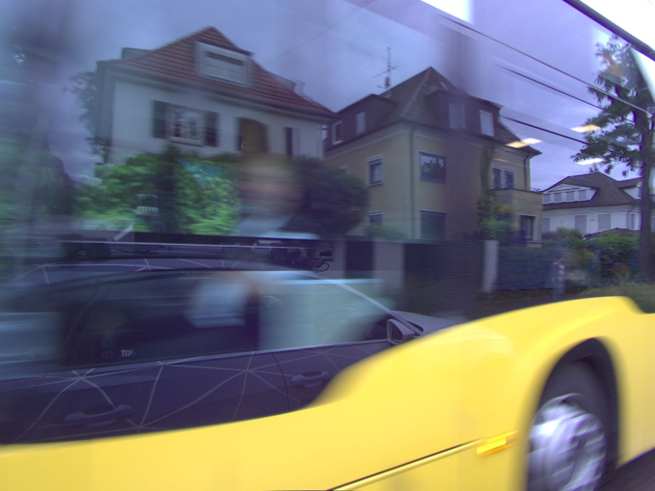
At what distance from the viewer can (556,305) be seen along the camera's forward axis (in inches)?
78.9

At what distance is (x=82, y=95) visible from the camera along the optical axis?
994 mm

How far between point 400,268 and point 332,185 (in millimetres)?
392

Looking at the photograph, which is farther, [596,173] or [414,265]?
[596,173]

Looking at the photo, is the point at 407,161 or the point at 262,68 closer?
the point at 262,68

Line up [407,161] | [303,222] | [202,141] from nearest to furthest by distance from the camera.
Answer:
[202,141] < [303,222] < [407,161]

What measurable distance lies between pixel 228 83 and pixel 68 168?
2.47 metres

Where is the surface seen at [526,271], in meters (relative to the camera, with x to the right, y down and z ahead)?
(1.12, 0.14, 2.30)

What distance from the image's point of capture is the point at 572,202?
22.4 feet

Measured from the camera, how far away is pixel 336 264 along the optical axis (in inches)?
51.1

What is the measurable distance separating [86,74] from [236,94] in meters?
0.37

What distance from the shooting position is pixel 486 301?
2.40 meters

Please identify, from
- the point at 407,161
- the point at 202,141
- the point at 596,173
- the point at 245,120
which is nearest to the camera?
the point at 202,141

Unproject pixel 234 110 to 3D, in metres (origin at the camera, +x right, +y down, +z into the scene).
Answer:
(-0.25, -0.35, 1.09)

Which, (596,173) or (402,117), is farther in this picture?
(596,173)

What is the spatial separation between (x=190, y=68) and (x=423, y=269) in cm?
95

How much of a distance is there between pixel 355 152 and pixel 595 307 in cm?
160

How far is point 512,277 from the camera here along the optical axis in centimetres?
235

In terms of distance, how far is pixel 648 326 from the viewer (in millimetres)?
2628

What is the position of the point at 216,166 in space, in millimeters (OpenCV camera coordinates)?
(-328, -225, 1185)

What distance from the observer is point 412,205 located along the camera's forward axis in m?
1.64

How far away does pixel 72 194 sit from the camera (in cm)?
296

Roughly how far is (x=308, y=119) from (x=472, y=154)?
0.82 meters
